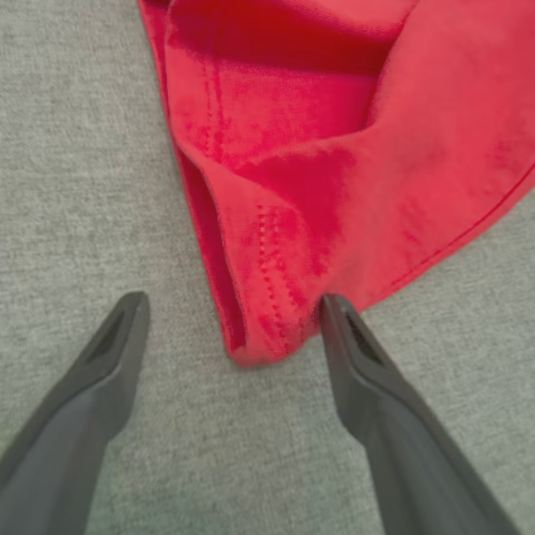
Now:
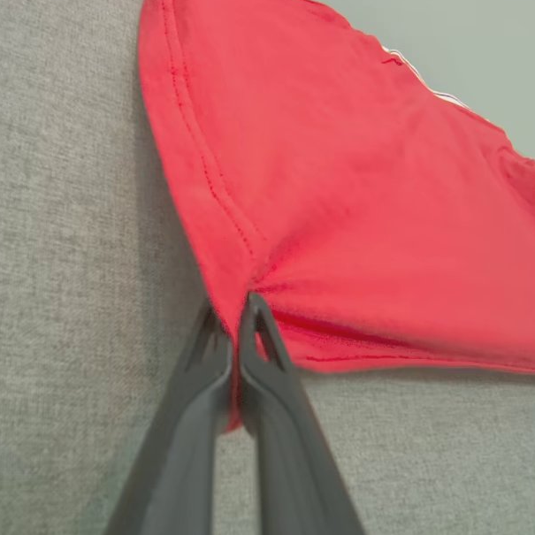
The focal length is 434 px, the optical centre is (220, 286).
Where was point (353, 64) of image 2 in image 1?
out of view
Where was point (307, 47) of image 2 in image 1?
out of view
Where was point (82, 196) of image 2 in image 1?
out of view
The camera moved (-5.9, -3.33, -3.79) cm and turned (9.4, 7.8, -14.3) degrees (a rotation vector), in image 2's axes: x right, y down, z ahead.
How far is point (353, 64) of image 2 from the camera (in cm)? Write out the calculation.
Same point in image 1: out of view, so can't triangulate
Estimated depth ~ 29.8 cm
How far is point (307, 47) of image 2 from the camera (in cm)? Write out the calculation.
Same point in image 1: out of view, so can't triangulate
Estimated depth ~ 27.2 cm
